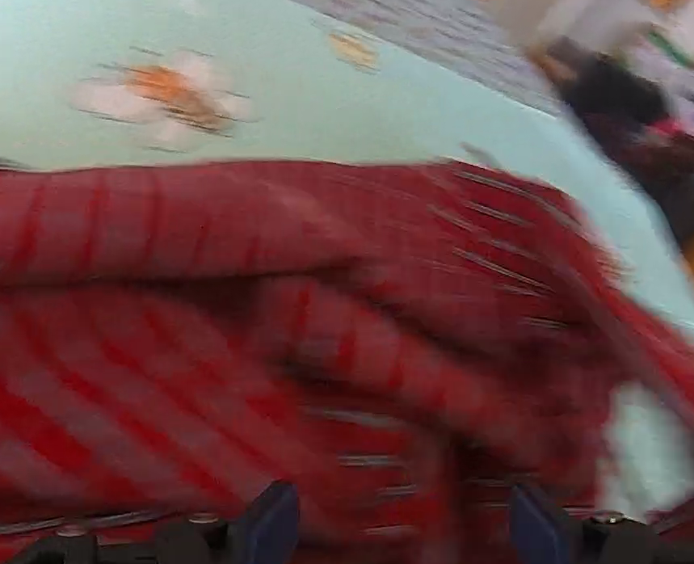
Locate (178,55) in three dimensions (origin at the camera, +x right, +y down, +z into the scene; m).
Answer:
(-0.178, -0.236, 0.567)

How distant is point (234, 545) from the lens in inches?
3.52

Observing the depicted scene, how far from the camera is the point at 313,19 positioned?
2.683 ft

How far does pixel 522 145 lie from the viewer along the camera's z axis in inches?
35.18

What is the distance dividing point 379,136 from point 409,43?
0.40 meters

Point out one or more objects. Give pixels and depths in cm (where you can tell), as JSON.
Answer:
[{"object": "pale green floral bedsheet", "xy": [9, 10], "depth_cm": 48.7}, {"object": "red striped garment", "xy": [155, 316]}]

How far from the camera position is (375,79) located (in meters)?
0.76

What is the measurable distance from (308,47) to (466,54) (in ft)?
1.56

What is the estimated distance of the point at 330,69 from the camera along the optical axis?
0.71 meters

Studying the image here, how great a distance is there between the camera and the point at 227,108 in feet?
1.76

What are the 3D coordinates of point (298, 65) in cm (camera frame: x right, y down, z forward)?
(-6.2, -26.0, 67.9)

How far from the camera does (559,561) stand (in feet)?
0.28

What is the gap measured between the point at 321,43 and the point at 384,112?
0.16m

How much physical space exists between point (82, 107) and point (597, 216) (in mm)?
737

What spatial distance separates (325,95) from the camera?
2.153 ft

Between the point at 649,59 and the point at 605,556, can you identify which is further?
the point at 649,59
